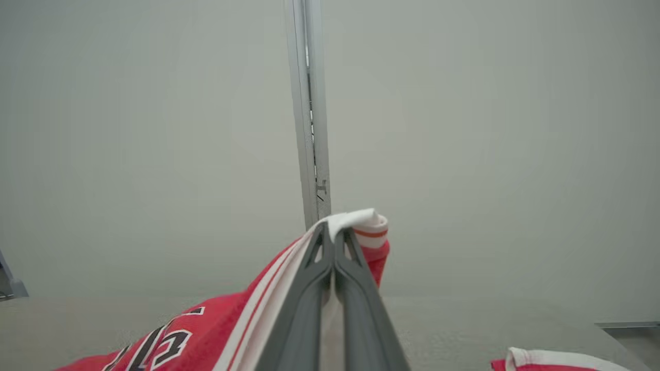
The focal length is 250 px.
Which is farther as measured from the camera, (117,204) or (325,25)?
(117,204)

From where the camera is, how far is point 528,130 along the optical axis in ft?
1.703

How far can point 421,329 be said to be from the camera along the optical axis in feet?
1.180

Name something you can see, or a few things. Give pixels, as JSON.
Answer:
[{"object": "red garment", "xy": [211, 330]}]

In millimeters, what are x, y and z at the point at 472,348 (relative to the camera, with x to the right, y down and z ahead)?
(183, 183, 317)

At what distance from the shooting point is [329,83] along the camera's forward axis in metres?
0.553

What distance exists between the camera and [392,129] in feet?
1.848

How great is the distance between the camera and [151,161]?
2.081ft

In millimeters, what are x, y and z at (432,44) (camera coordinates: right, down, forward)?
(209, -326, 504)

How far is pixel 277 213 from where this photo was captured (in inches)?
25.33

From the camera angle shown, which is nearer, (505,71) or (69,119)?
(505,71)

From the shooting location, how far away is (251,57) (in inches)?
21.48

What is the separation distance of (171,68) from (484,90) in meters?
0.687

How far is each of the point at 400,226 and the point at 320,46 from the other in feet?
1.444

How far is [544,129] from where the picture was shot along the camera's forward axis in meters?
0.513

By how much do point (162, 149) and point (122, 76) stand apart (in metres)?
0.188

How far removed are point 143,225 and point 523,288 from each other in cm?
99.8
